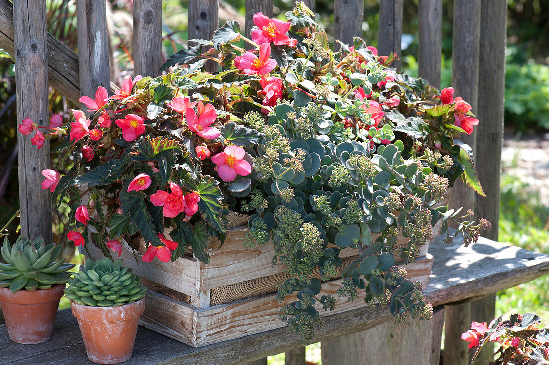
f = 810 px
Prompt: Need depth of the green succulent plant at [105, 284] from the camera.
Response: ~1.022 metres

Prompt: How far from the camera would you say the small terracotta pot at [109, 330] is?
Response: ~1.016 metres

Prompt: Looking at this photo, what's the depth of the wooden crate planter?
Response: ~1.054 metres

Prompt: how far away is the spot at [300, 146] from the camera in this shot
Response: ~1.050 metres

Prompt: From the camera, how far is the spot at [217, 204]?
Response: ~0.956 metres

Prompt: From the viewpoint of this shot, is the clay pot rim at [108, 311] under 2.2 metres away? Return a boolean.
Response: true

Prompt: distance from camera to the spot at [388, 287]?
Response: ~1.027 metres

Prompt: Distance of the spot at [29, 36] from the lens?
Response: ~1.135 metres

